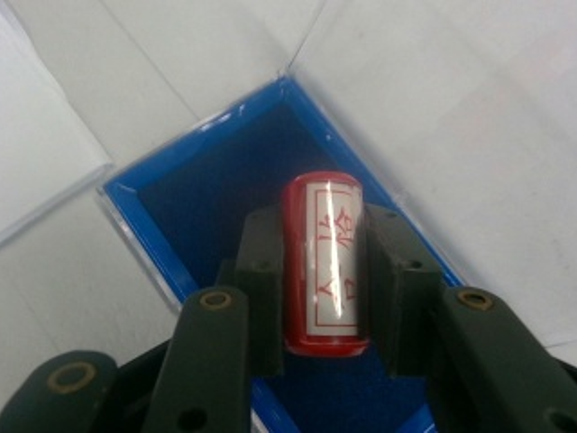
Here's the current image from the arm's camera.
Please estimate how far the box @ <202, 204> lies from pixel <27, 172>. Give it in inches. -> 2.8
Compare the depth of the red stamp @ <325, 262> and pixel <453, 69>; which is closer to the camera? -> red stamp @ <325, 262>
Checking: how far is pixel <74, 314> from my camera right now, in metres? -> 0.138
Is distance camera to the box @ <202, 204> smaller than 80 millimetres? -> no
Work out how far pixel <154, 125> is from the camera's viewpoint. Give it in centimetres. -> 16.0
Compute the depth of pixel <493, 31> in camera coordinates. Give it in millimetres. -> 193
